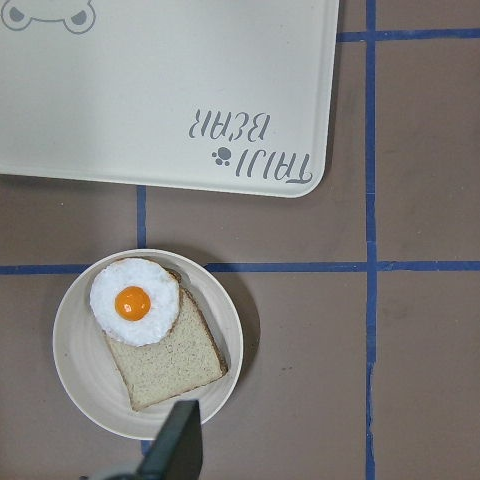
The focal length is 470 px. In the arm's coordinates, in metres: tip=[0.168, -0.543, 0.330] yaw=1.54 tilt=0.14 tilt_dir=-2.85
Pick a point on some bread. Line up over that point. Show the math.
Bread: at (166, 369)
Spot straight below the gripper: (332, 302)
Error right in the image: about -0.172 m
Error up in the image: about -0.066 m
Image right, in the arm's axes = (cos(yaw), sin(yaw)) = (cos(1.54), sin(1.54)) = (0.031, 1.000)
Image up, in the arm's axes = (-sin(yaw), cos(yaw)) = (-1.000, 0.031)
Move = error right * image right + error up * image up = -0.172 * (0.031, 1.000) + (-0.066) * (-1.000, 0.031) = (0.061, -0.174) m
Goal = tip + move = (0.168, -0.543) + (0.061, -0.174) = (0.229, -0.717) m
Length of the move = sqrt(0.061^2 + (-0.174)^2) = 0.184 m
Lined up to begin with (within 0.02 m)? 0.184 >= 0.02, so no
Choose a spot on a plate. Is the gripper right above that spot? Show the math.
Plate: at (88, 374)
Spot straight below the gripper: (332, 302)
Error right in the image: about -0.260 m
Error up in the image: about -0.073 m
Image right, in the arm's axes = (cos(yaw), sin(yaw)) = (cos(1.54), sin(1.54)) = (0.031, 1.000)
Image up, in the arm's axes = (-sin(yaw), cos(yaw)) = (-1.000, 0.031)
Move = error right * image right + error up * image up = -0.260 * (0.031, 1.000) + (-0.073) * (-1.000, 0.031) = (0.065, -0.262) m
Goal = tip + move = (0.168, -0.543) + (0.065, -0.262) = (0.233, -0.805) m
Length of the move = sqrt(0.065^2 + (-0.262)^2) = 0.270 m
Lined up (within 0.02 m)? 0.270 >= 0.02, so no
